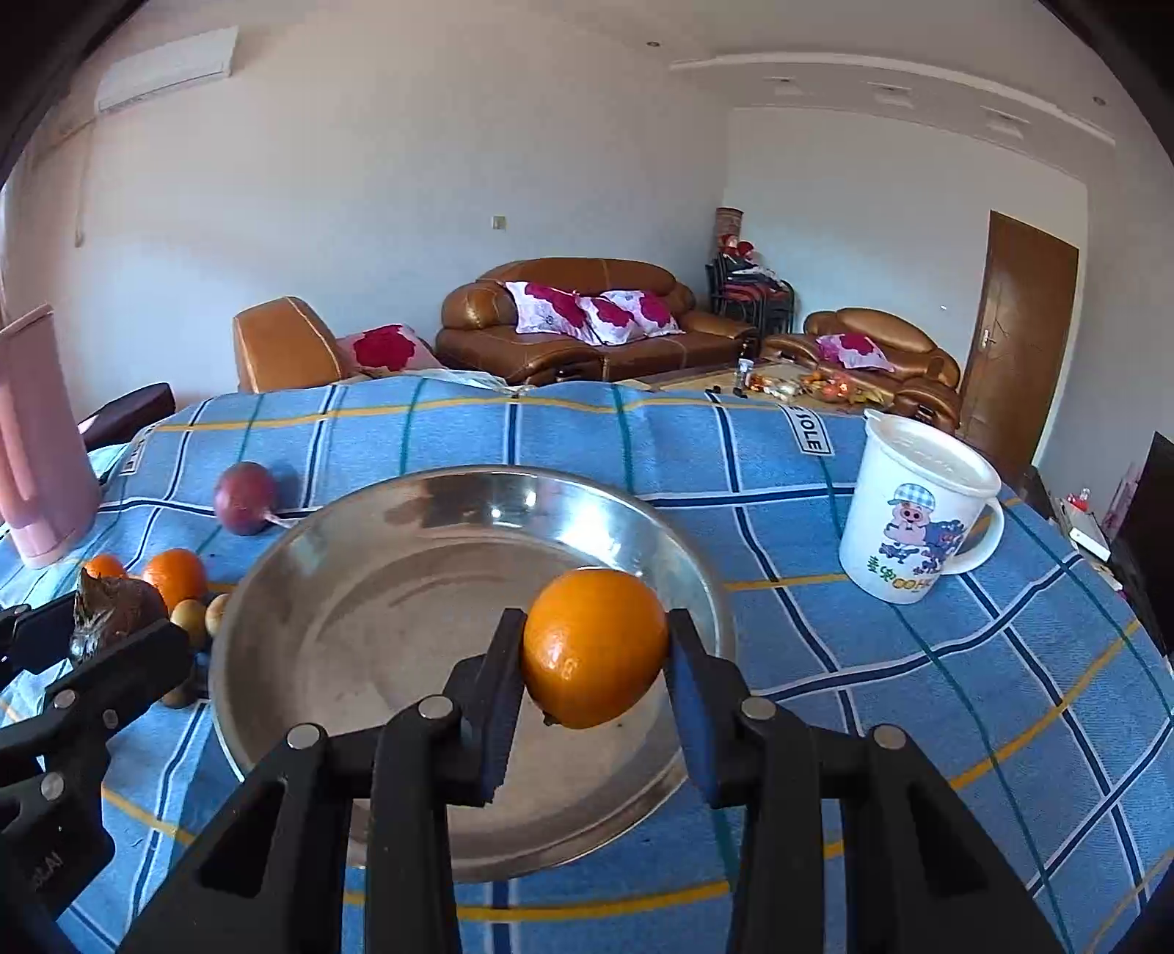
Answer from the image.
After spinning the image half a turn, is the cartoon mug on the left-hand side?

Yes.

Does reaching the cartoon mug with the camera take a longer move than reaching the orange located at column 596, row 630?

Yes.

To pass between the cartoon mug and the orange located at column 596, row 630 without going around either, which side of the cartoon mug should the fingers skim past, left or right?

Left.

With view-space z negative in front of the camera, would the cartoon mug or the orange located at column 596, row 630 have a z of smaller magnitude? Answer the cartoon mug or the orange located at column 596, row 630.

The orange.

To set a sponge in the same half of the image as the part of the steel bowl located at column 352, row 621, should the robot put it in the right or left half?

Left.

